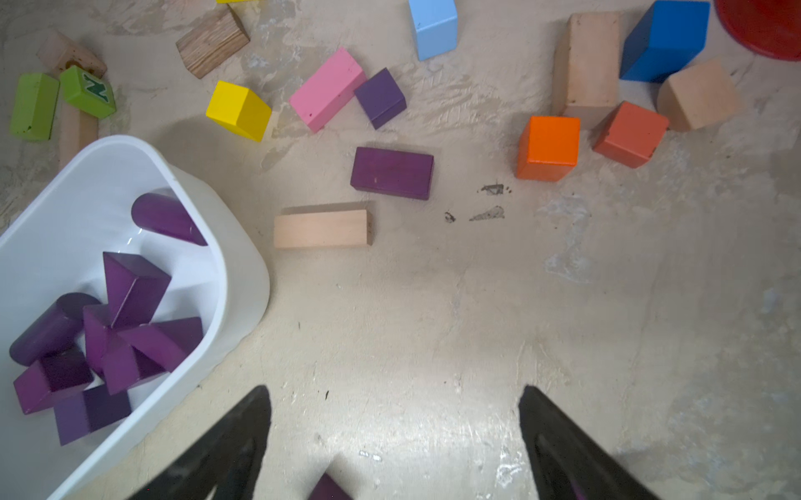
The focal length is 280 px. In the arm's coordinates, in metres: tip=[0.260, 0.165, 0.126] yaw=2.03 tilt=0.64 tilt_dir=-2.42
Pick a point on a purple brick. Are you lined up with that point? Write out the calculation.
Purple brick: pixel (388, 172)
Going straight down, the gripper lands at: (426, 346)
Offset right in the picture ≈ -0.027 m
Offset up in the picture ≈ 0.119 m
Picture right, in the arm's axes = (cos(yaw), sin(yaw)) = (cos(2.03), sin(2.03)) = (-0.443, 0.896)
Picture up, in the arm's axes = (-sin(yaw), cos(yaw)) = (-0.896, -0.443)
Move = offset right × picture right + offset up × picture up = -0.027 × (-0.443, 0.896) + 0.119 × (-0.896, -0.443) = (-0.095, -0.077) m
New position = tip + move = (0.260, 0.165) + (-0.095, -0.077) = (0.165, 0.088) m
Distance to move = √((-0.095)² + (-0.077)²) = 0.122 m
Lined up (within 0.02 m)? 0.122 ≥ 0.02, so no
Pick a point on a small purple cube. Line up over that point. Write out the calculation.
Small purple cube: pixel (379, 94)
Going straight down, the gripper lands at: (426, 346)
Offset right in the picture ≈ -0.033 m
Offset up in the picture ≈ 0.178 m
Picture right, in the arm's axes = (cos(yaw), sin(yaw)) = (cos(2.03), sin(2.03)) = (-0.443, 0.896)
Picture up, in the arm's axes = (-sin(yaw), cos(yaw)) = (-0.896, -0.443)
Move = offset right × picture right + offset up × picture up = -0.033 × (-0.443, 0.896) + 0.178 × (-0.896, -0.443) = (-0.145, -0.108) m
New position = tip + move = (0.260, 0.165) + (-0.145, -0.108) = (0.115, 0.057) m
Distance to move = √((-0.145)² + (-0.108)²) = 0.181 m
Lined up already (within 0.02 m)? 0.181 ≥ 0.02, so no
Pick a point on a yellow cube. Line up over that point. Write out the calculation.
Yellow cube: pixel (238, 110)
Going straight down, the gripper lands at: (426, 346)
Offset right in the picture ≈ -0.144 m
Offset up in the picture ≈ 0.168 m
Picture right, in the arm's axes = (cos(yaw), sin(yaw)) = (cos(2.03), sin(2.03)) = (-0.443, 0.896)
Picture up, in the arm's axes = (-sin(yaw), cos(yaw)) = (-0.896, -0.443)
Move = offset right × picture right + offset up × picture up = -0.144 × (-0.443, 0.896) + 0.168 × (-0.896, -0.443) = (-0.087, -0.203) m
New position = tip + move = (0.260, 0.165) + (-0.087, -0.203) = (0.173, -0.038) m
Distance to move = √((-0.087)² + (-0.203)²) = 0.221 m
Lined up already (within 0.02 m)? 0.221 ≥ 0.02, so no
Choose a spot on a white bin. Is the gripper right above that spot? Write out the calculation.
White bin: pixel (76, 223)
Going straight down, the gripper lands at: (426, 346)
Offset right in the picture ≈ -0.278 m
Offset up in the picture ≈ 0.085 m
Picture right, in the arm's axes = (cos(yaw), sin(yaw)) = (cos(2.03), sin(2.03)) = (-0.443, 0.896)
Picture up, in the arm's axes = (-sin(yaw), cos(yaw)) = (-0.896, -0.443)
Move = offset right × picture right + offset up × picture up = -0.278 × (-0.443, 0.896) + 0.085 × (-0.896, -0.443) = (0.047, -0.287) m
New position = tip + move = (0.260, 0.165) + (0.047, -0.287) = (0.307, -0.122) m
Distance to move = √(0.047² + (-0.287)²) = 0.291 m
Lined up (within 0.02 m)? 0.291 ≥ 0.02, so no
